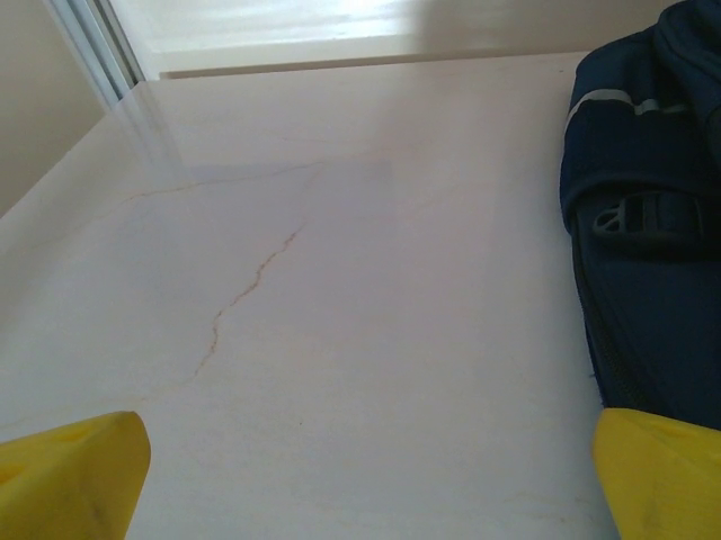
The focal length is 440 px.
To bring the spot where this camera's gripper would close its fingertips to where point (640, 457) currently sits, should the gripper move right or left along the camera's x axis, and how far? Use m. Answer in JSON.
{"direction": "right", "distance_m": 0.048}

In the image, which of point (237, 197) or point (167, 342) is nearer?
point (167, 342)

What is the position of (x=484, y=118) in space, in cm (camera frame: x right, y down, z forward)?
(8.9, -10.8, 31.7)

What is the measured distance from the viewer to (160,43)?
0.438 meters

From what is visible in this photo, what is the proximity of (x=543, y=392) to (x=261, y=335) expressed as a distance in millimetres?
120

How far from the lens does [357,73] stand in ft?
1.301

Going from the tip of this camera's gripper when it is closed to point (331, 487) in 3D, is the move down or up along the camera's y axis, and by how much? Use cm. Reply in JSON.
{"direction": "down", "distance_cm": 4.1}

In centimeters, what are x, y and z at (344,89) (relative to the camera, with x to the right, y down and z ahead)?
(-1.4, -15.3, 37.5)

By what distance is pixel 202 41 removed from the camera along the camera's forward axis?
0.432 metres

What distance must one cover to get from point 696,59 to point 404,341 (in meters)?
0.196

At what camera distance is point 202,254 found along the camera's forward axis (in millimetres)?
245

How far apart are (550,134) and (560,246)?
0.366 ft

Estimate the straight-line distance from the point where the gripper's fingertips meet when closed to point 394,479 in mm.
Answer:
70

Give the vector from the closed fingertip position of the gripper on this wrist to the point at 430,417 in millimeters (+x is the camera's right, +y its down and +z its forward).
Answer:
(25, 21, 72)

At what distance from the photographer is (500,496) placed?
0.144 meters

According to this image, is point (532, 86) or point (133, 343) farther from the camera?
point (532, 86)

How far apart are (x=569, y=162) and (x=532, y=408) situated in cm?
12.2

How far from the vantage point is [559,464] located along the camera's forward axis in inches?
5.87

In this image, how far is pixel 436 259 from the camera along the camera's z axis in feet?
0.730

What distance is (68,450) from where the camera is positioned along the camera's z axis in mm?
74

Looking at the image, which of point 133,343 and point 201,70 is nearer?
point 133,343

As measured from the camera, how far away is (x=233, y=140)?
33.3 centimetres

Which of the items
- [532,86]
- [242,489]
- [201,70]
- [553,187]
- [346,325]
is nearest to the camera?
[242,489]

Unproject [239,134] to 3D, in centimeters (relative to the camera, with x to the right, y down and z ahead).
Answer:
(-9.3, -10.3, 33.8)

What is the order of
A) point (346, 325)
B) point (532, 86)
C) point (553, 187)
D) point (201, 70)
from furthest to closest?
1. point (201, 70)
2. point (532, 86)
3. point (553, 187)
4. point (346, 325)

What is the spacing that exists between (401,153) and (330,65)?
0.196 meters

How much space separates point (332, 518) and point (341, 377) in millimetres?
53
